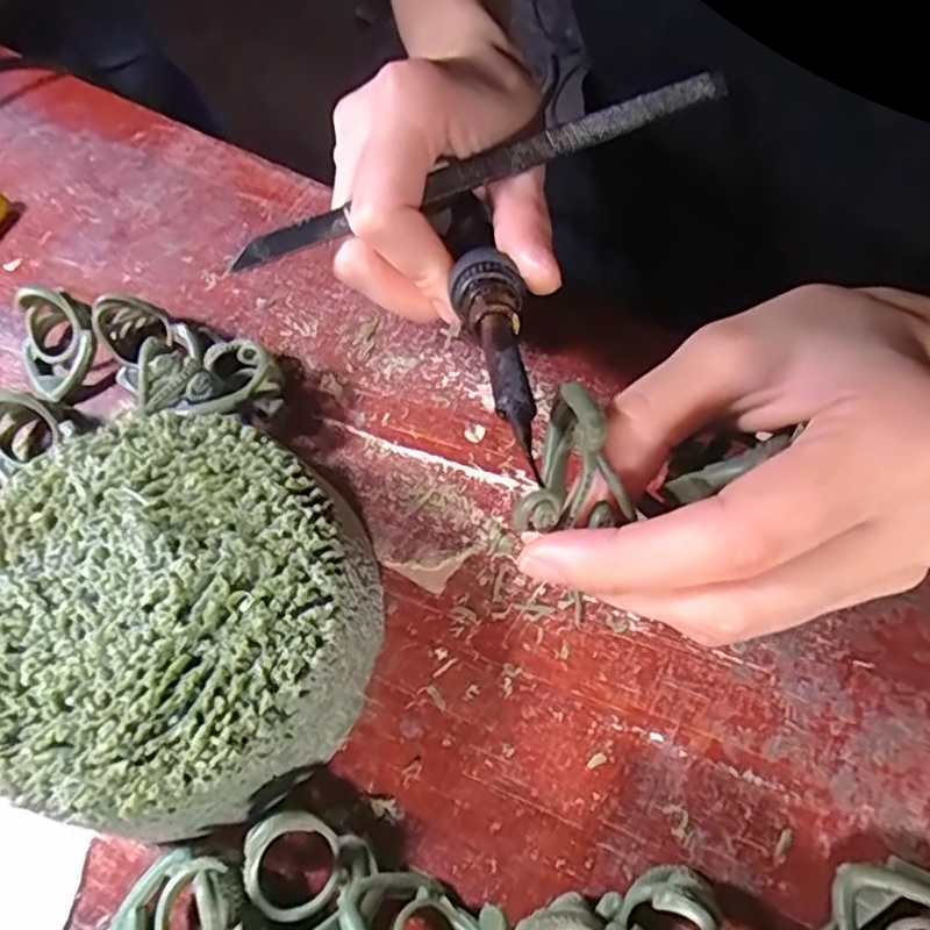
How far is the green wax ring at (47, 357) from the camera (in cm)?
23.6
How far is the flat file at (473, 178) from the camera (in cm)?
20.9
